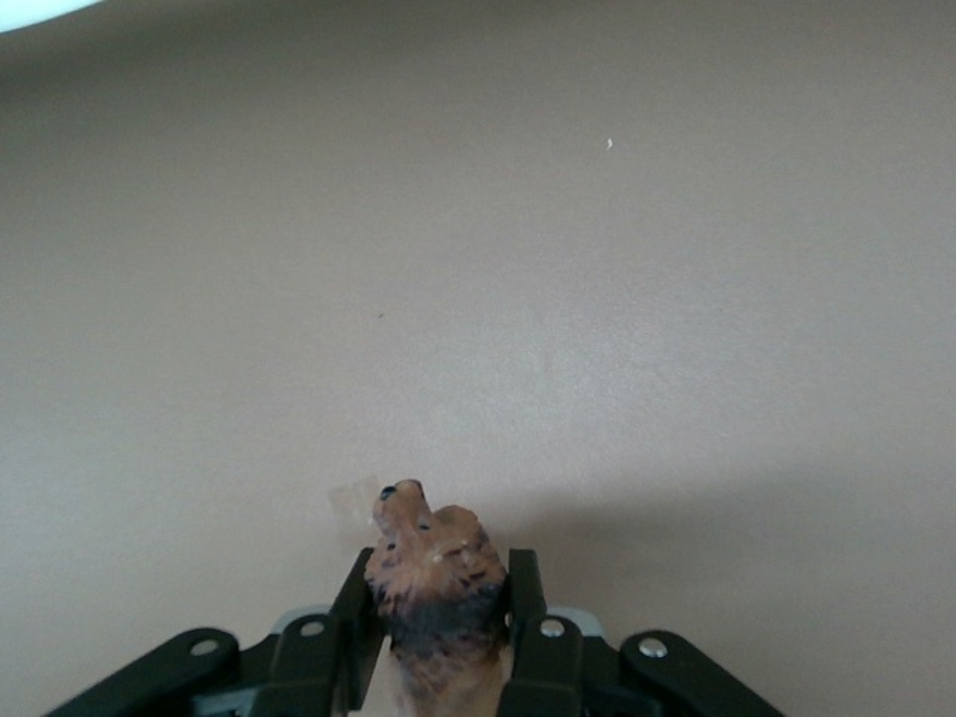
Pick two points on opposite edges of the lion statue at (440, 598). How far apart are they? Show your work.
Actual size ≈ 2.8 cm
Opposite edges: (374, 598), (499, 598)
Size in pixels = 499 - 374 = 125 px
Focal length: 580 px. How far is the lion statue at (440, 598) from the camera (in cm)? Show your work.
Distance = focal length * actual size / size in pixels = 580 * 2.8 / 125 = 13.0 cm
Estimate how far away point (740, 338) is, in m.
0.235
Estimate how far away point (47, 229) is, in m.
0.286
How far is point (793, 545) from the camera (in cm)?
22.0
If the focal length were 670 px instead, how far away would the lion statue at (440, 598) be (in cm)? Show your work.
Distance = focal length * actual size / size in pixels = 670 * 2.8 / 125 = 15.0 cm
